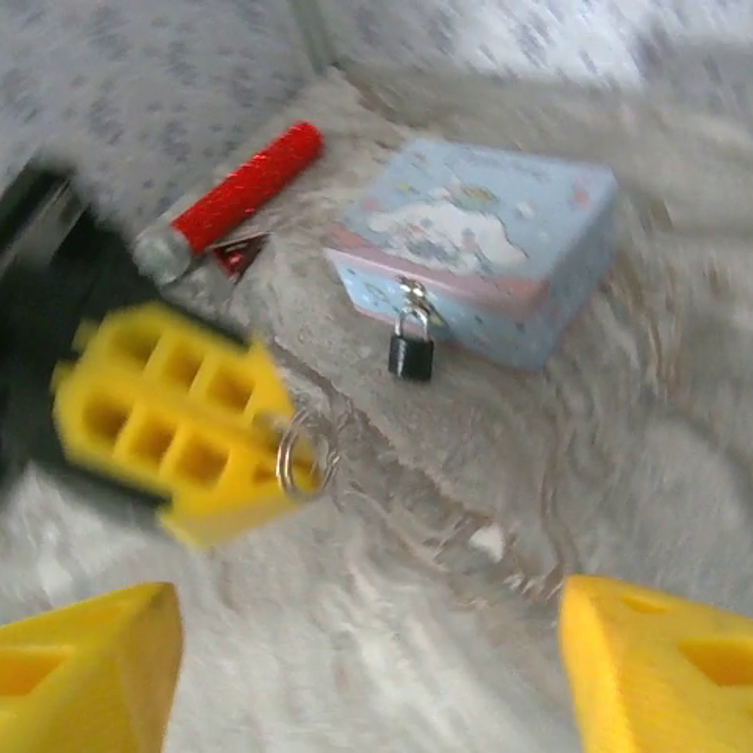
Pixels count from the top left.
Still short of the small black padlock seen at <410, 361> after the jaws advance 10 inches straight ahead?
Yep.
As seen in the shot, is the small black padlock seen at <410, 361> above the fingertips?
Yep.
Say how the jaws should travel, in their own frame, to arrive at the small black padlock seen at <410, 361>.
Right 1.3 inches; down 4.0 inches; forward 12.8 inches.
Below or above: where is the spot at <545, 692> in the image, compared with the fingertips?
Below.
